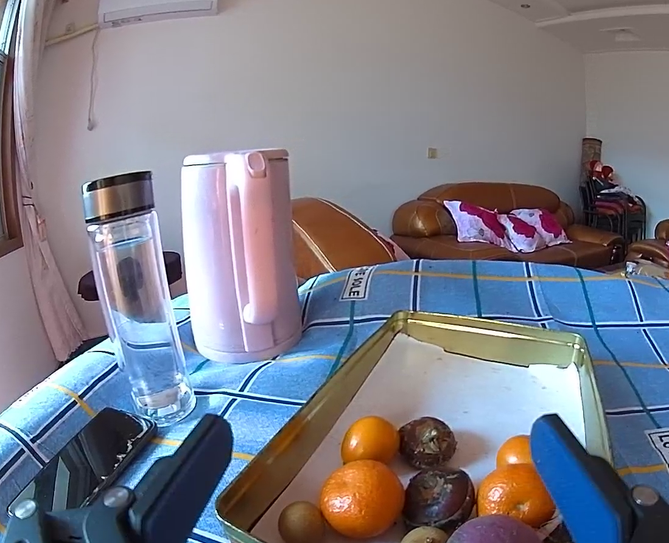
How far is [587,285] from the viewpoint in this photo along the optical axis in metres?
0.413

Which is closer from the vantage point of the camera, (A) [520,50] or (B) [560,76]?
(A) [520,50]

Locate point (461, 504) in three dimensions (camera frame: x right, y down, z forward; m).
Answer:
(0.064, 0.121, 0.158)

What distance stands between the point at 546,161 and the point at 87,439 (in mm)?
4245

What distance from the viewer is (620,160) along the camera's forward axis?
3260mm

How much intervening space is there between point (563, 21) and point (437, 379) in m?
4.338

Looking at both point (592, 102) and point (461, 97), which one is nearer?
point (461, 97)

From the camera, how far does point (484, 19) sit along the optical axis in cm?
276.7

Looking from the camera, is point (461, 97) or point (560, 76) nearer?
point (461, 97)

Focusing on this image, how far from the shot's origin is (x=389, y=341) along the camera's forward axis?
0.366 metres

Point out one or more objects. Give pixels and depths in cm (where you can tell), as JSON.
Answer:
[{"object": "gold tin", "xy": [537, 331], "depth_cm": 31.2}, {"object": "pink kettle", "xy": [238, 256]}, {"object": "phone", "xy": [86, 460], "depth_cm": 22.5}, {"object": "clear bottle", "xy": [138, 299]}, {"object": "blue checked cloth", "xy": [665, 323], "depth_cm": 34.3}]

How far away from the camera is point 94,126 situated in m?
1.862

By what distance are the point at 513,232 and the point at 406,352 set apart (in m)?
2.437

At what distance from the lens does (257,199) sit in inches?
12.11

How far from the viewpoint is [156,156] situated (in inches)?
82.55

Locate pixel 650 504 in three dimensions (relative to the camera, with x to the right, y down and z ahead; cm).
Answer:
(6.6, 4.8, 4.5)

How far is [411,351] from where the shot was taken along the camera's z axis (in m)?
0.361

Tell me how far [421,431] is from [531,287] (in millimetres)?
303
